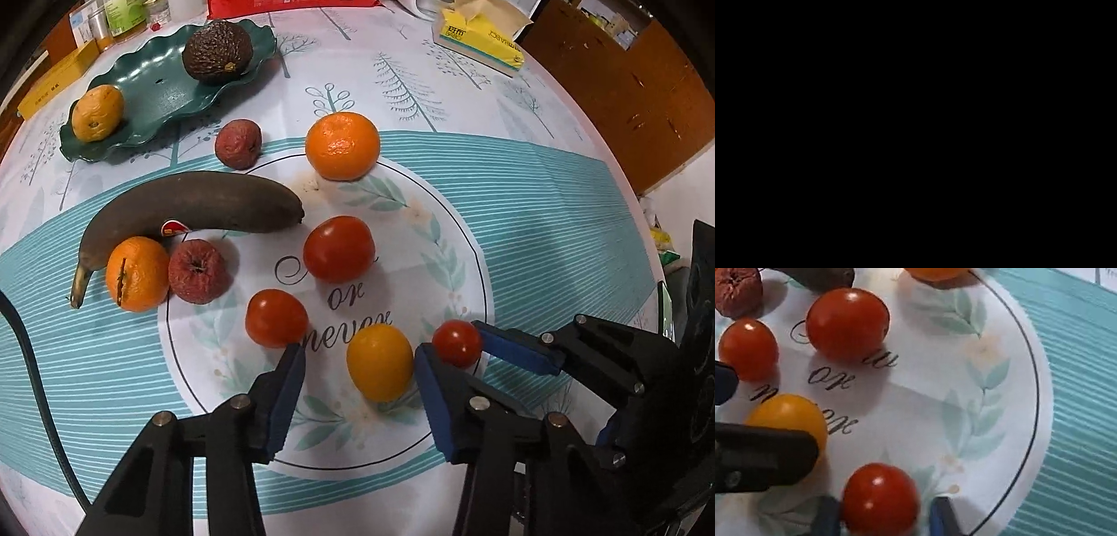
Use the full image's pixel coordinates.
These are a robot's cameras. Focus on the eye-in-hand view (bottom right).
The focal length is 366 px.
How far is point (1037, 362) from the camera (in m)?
0.15
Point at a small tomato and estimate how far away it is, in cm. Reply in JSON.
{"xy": [881, 502], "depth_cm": 10.7}
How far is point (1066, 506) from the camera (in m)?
0.12
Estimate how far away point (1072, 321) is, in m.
0.17
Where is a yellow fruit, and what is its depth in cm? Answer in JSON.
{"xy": [787, 418], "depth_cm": 12.4}
